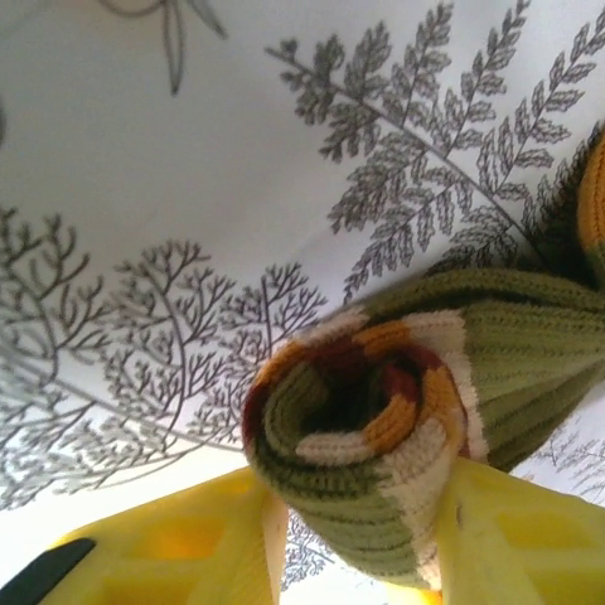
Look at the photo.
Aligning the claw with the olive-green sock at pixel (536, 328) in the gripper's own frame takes 0.03 m to the right and 0.03 m up.
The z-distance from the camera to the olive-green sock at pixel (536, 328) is 0.09 m.
